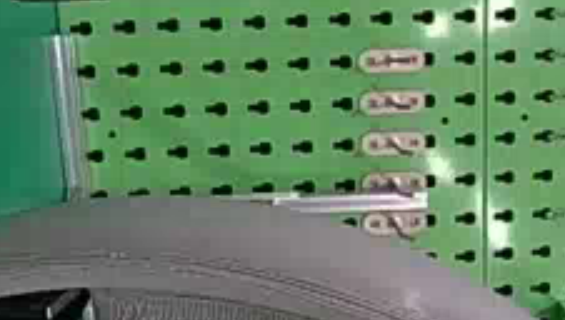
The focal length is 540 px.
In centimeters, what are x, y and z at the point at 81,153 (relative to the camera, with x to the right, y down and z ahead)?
(-23.4, -0.8, 66.1)

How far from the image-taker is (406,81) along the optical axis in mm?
633

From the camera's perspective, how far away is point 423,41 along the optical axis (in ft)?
2.044

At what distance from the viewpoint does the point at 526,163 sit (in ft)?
2.119

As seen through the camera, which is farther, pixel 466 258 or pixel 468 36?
pixel 466 258

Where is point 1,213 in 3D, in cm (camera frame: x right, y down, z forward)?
(-25.6, 4.8, 52.5)

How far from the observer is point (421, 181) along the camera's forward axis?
2.144ft

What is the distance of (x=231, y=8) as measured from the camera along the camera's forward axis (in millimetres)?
627

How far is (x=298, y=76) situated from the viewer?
63.9 centimetres

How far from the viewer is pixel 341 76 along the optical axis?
63.6 cm

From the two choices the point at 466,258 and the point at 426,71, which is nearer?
the point at 426,71

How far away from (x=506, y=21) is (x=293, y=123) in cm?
29.4

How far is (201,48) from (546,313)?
552mm

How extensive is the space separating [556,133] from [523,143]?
0.043 metres

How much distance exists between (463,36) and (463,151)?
0.140 m

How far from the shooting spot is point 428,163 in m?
0.651

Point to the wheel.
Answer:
(311, 251)
